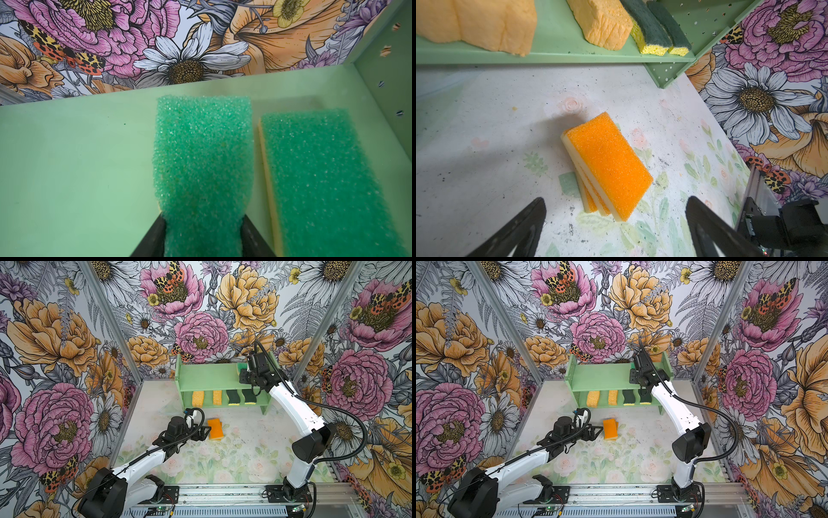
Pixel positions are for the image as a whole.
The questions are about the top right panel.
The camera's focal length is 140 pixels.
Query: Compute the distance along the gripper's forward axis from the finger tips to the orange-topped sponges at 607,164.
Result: Roughly 7.8cm
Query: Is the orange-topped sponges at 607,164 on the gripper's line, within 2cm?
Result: Nope
